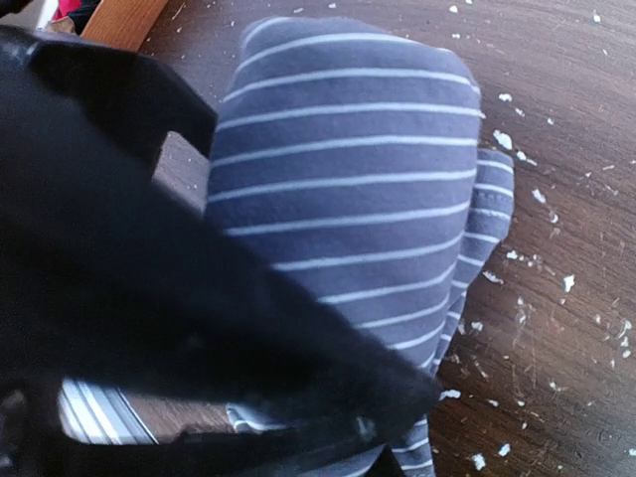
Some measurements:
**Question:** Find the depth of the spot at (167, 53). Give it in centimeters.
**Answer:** That's 18.5 centimeters.

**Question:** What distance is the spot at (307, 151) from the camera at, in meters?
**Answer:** Roughly 0.052 meters from the viewpoint.

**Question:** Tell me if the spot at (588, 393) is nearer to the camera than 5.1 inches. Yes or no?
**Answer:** yes

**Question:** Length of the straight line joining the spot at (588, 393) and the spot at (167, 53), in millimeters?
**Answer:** Around 269 millimeters, point to point.

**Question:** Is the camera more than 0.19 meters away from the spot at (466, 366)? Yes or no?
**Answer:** no

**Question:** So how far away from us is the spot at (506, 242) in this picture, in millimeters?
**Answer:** It's about 85 millimeters away.

